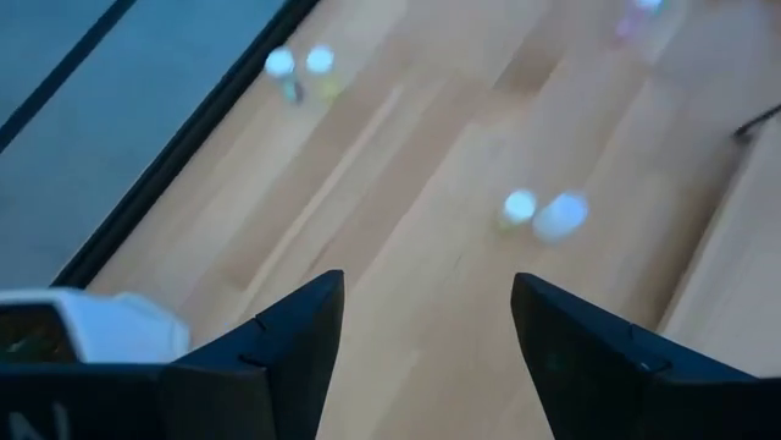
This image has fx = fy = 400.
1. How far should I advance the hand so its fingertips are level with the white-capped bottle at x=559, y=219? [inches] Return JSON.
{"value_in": 9.5}
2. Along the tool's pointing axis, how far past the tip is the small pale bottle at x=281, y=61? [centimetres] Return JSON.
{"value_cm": 34.1}
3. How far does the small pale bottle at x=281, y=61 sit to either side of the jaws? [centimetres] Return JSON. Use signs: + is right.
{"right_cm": -12.8}
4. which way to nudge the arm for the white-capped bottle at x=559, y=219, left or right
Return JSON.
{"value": "right"}
